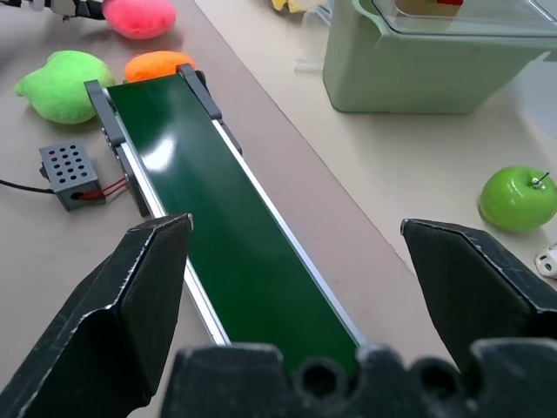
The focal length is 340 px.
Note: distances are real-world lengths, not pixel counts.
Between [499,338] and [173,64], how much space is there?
0.432 m

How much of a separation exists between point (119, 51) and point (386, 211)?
0.405 metres

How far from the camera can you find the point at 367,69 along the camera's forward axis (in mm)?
400

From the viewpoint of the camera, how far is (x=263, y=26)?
56.7 cm

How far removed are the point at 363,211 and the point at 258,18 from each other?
1.291 ft

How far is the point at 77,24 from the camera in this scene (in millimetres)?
480

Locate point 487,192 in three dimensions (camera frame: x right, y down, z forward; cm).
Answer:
(23.8, -1.6, 37.8)

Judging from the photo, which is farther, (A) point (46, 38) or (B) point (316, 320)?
(A) point (46, 38)

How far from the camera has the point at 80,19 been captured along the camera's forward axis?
1.601ft

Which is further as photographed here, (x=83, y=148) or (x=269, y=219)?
(x=83, y=148)

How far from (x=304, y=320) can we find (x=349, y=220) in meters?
0.165

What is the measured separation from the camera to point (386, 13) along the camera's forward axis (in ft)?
1.126

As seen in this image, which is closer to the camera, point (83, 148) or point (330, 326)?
point (330, 326)

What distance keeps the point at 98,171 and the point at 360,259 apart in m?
0.283

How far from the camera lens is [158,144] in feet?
1.028

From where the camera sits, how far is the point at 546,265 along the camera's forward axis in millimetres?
361

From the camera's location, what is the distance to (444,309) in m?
0.082

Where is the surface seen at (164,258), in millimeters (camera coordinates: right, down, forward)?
(-24, 11, 78)

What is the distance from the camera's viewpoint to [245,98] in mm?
459

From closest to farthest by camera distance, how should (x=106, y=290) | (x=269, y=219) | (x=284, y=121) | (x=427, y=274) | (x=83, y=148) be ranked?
(x=106, y=290)
(x=427, y=274)
(x=269, y=219)
(x=83, y=148)
(x=284, y=121)

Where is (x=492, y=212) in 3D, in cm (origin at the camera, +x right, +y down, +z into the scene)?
(24.2, 0.5, 37.6)

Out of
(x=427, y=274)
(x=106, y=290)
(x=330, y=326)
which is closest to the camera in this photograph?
(x=106, y=290)

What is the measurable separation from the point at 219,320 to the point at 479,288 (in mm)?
188
